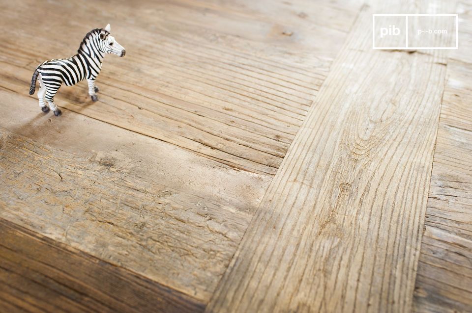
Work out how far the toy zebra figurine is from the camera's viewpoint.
35.4 centimetres
